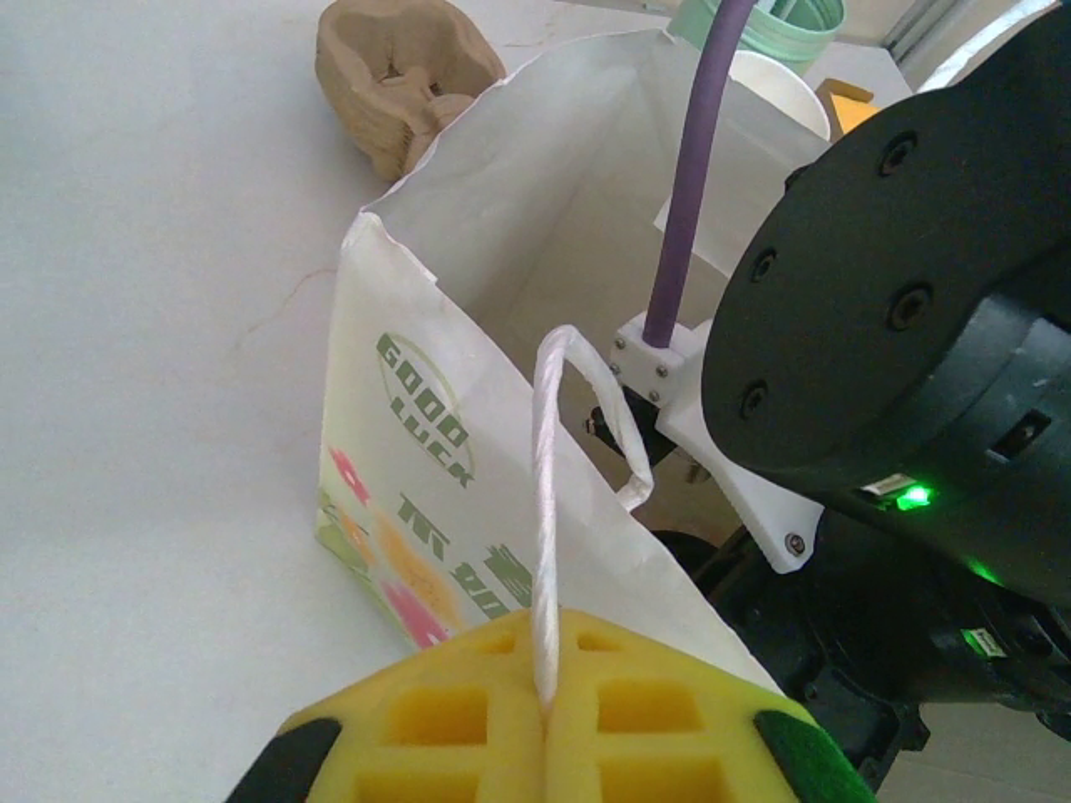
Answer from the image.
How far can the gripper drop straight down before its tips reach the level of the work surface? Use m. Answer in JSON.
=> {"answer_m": 0.265}
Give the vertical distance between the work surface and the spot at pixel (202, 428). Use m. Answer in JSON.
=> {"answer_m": 0.000}
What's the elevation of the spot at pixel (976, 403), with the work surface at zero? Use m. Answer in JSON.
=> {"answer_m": 0.313}
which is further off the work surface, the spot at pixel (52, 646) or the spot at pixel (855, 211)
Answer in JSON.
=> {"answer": "spot at pixel (855, 211)"}
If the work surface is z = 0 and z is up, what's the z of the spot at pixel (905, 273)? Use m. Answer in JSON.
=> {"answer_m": 0.311}
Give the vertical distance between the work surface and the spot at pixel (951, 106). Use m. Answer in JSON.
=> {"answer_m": 0.320}
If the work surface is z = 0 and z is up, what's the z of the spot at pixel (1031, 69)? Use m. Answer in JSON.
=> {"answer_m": 0.329}
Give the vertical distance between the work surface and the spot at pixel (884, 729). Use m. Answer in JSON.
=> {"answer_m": 0.209}
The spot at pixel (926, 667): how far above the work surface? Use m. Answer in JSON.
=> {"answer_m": 0.235}
